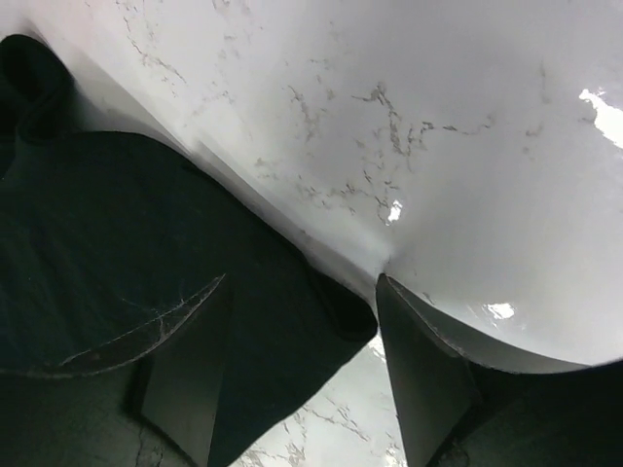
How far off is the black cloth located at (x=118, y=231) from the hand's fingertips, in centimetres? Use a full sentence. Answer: The straight-line distance between the gripper tips and the black cloth located at (x=118, y=231) is 12.5 centimetres.
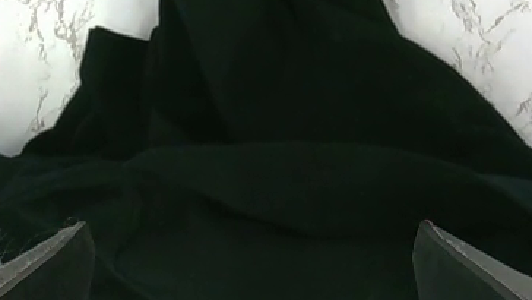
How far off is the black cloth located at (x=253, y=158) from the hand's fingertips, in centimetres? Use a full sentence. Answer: The straight-line distance between the gripper tips and the black cloth located at (x=253, y=158) is 6.8 centimetres.
